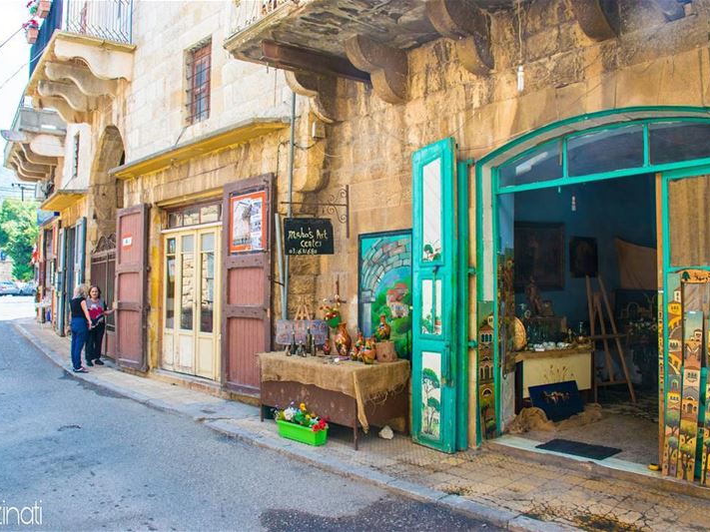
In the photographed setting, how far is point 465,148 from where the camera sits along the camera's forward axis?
5.96m

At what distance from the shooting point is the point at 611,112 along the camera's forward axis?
486 cm

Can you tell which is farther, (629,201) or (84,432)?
(629,201)

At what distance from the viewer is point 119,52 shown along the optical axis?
11832mm

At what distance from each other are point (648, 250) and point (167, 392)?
752 centimetres

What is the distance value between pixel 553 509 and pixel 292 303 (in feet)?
13.7

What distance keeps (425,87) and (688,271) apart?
321 cm

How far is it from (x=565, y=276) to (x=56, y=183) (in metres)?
17.4

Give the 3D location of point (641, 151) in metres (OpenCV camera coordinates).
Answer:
(2.33, -0.94, 4.90)

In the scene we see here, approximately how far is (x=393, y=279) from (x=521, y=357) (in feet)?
5.29

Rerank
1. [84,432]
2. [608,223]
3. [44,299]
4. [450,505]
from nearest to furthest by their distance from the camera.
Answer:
[450,505], [84,432], [608,223], [44,299]

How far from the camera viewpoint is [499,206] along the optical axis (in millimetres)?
6095

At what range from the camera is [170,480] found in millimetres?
5086

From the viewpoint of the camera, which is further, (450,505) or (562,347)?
(562,347)

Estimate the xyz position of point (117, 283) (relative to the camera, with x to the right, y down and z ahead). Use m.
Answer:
(-4.67, 0.35, 11.51)

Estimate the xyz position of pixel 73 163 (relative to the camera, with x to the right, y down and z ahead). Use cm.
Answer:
(-813, -297, 1689)

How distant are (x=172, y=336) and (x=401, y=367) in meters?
5.53

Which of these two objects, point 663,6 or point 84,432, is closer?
point 663,6

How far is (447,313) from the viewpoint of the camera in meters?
5.76

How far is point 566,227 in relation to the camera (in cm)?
849

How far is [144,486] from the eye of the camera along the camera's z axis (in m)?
4.91

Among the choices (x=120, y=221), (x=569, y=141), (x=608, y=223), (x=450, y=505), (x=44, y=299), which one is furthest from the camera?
(x=44, y=299)

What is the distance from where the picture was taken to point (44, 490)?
4778mm
